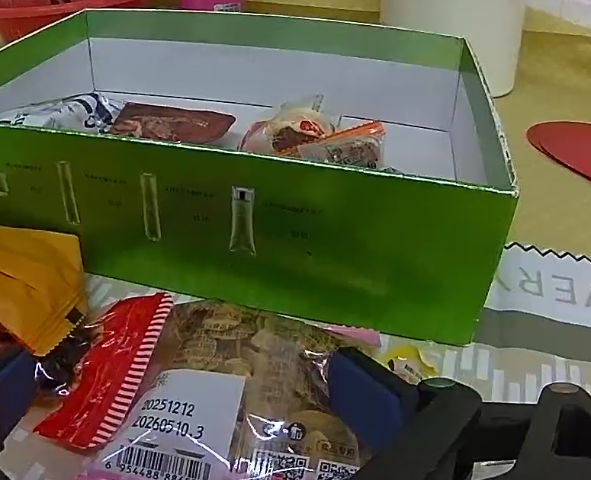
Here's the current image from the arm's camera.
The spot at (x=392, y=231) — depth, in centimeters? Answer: 19.6 centimeters
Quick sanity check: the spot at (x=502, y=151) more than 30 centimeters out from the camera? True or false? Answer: false
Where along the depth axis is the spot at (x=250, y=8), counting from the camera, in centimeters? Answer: 56.6 centimeters
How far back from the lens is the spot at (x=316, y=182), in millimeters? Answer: 190 millimeters
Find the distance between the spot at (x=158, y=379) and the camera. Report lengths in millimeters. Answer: 159 millimeters
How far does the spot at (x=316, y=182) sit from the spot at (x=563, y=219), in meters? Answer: 0.189 meters
